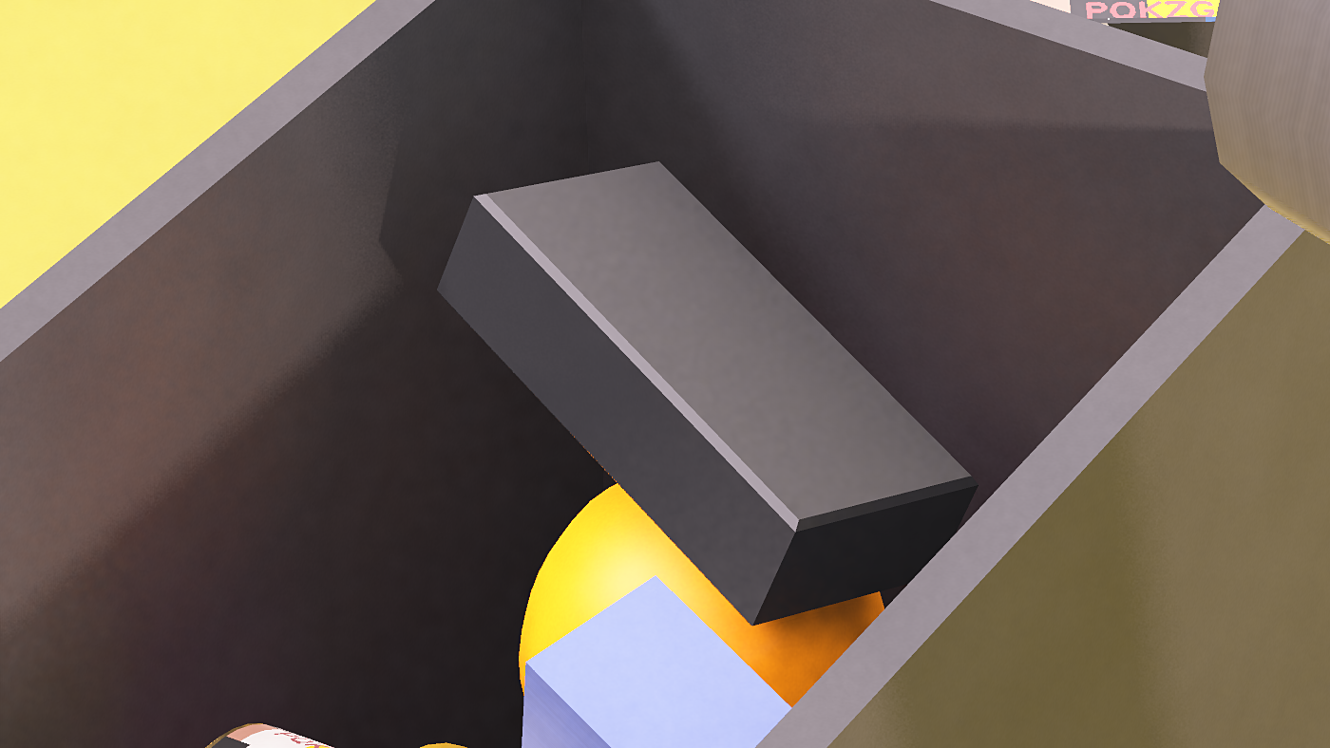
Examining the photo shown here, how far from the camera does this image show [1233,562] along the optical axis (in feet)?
3.401

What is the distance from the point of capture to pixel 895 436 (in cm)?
103.4

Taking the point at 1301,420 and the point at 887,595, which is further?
the point at 887,595

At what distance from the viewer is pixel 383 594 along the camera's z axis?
114.5 cm

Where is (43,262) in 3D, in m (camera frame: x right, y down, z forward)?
(-0.163, -0.029, 1.387)

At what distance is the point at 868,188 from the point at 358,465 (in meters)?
0.123

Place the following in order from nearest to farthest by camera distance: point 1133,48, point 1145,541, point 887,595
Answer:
point 1145,541 → point 1133,48 → point 887,595

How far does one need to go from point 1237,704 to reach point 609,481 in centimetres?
20.2

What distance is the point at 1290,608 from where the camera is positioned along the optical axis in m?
1.073

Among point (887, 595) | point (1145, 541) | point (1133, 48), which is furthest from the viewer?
point (887, 595)

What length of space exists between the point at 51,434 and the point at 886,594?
0.241 meters

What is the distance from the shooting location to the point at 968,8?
42.32 inches

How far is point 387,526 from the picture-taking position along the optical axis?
113.6 cm

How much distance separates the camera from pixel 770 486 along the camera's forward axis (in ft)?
3.301

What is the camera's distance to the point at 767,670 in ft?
3.393

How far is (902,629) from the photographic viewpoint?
0.922 metres

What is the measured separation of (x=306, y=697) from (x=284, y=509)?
0.053 meters

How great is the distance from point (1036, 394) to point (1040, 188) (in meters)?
0.054

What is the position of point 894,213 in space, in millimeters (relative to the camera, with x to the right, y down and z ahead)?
(49, -34, 1116)

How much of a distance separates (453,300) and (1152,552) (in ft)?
0.516

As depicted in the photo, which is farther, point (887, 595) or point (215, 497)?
point (887, 595)

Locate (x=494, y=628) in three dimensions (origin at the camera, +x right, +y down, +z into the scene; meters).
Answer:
(-0.039, 0.058, 1.194)
